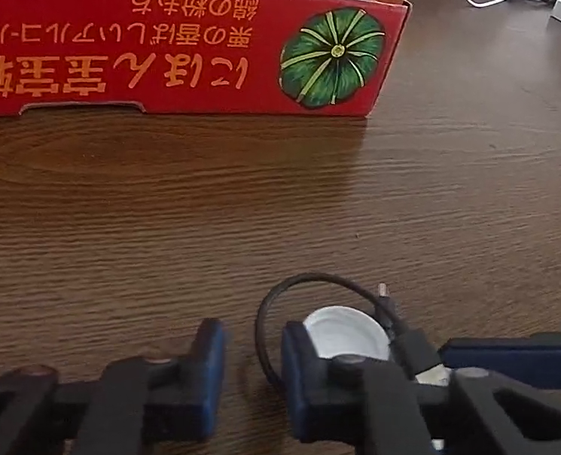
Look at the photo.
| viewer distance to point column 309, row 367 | 0.111 metres |
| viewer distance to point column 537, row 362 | 0.159 metres |
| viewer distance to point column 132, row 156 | 0.241 metres |
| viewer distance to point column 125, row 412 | 0.080 metres |
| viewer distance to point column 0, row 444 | 0.068 metres |
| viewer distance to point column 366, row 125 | 0.314 metres |
